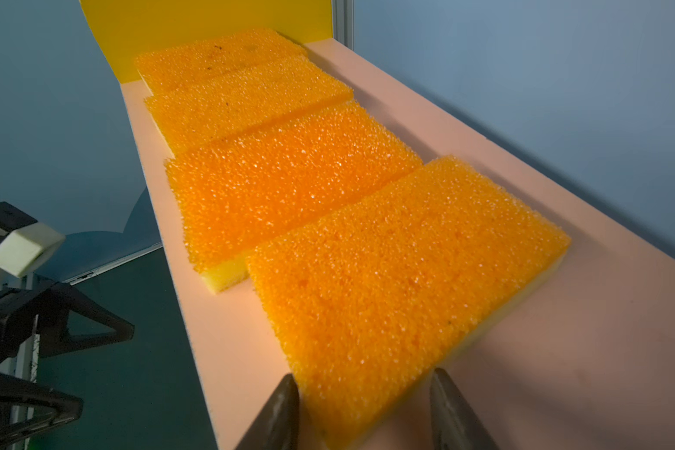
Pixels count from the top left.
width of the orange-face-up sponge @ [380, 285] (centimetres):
6.6
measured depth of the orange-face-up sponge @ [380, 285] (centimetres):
10.3
